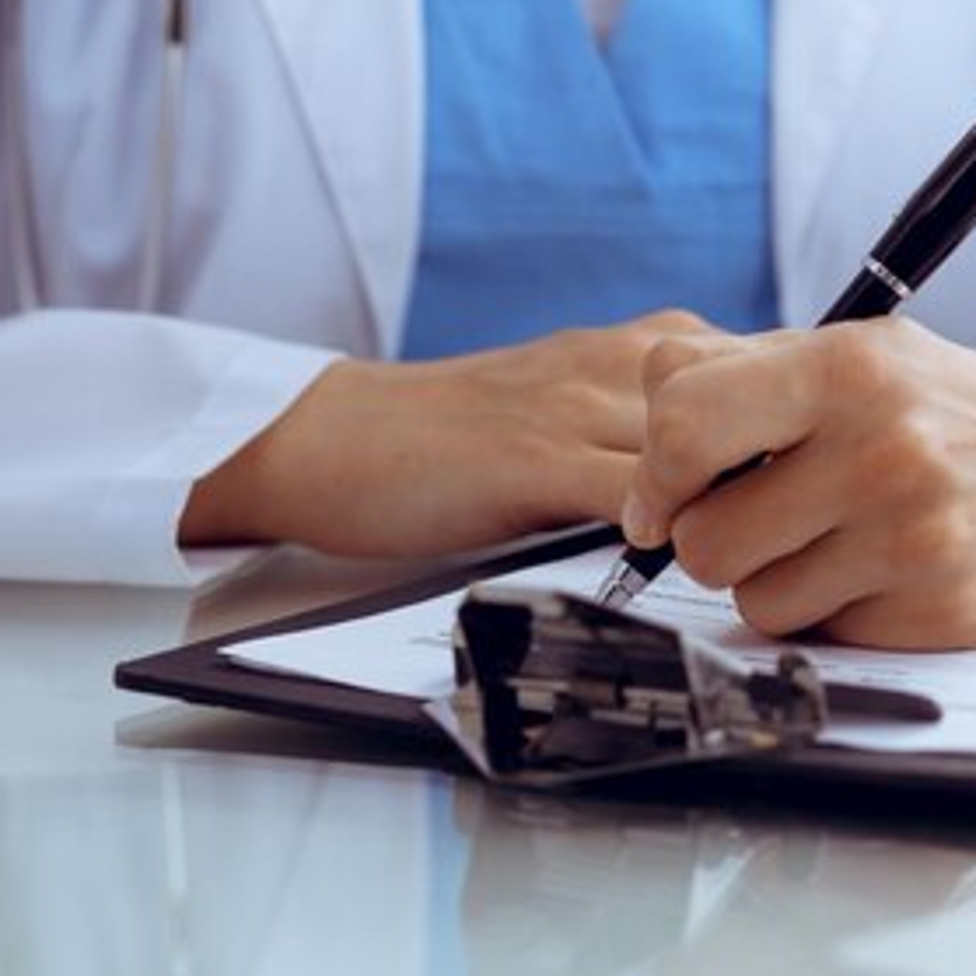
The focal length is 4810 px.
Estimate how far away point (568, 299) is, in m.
1.266
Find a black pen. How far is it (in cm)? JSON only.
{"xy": [907, 257], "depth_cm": 94.3}
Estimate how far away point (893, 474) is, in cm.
91.1
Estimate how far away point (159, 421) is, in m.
1.090
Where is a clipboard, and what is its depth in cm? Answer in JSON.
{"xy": [956, 778], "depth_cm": 80.9}
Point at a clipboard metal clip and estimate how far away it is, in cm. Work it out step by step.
Position in the image: (610, 694)
Edges: (456, 680), (823, 715)
Size in pixels = sqrt((823 - 456)^2 + (715 - 680)^2) = 369 px
Physical size ≈ 6.4 cm
Depth = focal length * physical size / size in pixels = 4810 * 6.4 / 369 = 83.4 cm
